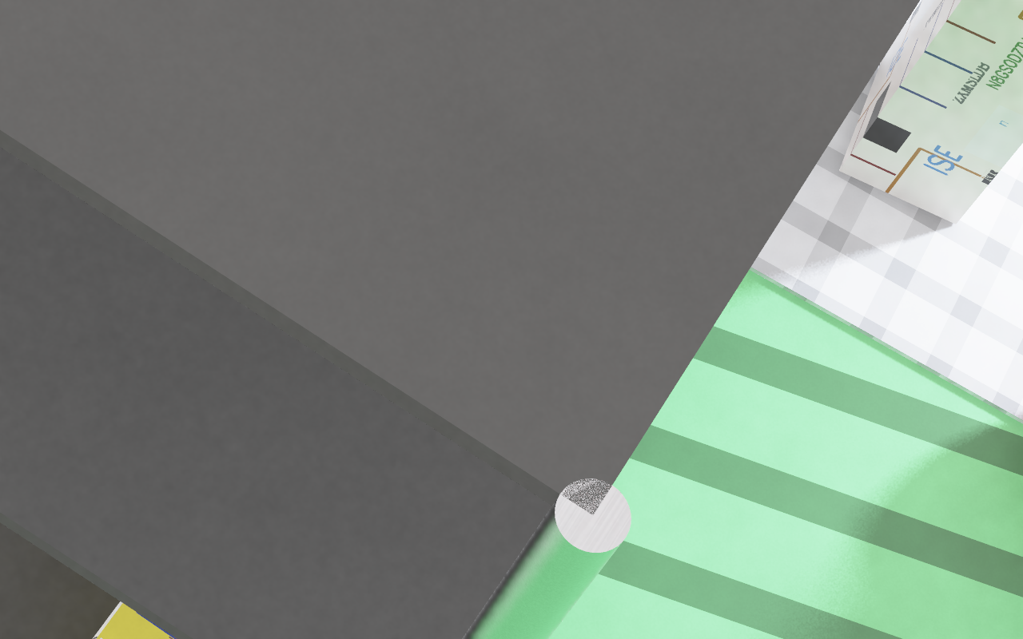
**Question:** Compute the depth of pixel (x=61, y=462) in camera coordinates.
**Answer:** 62.5 centimetres

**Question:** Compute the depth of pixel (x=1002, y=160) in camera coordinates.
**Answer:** 101.4 centimetres

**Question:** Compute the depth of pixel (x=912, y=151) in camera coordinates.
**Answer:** 102.9 centimetres

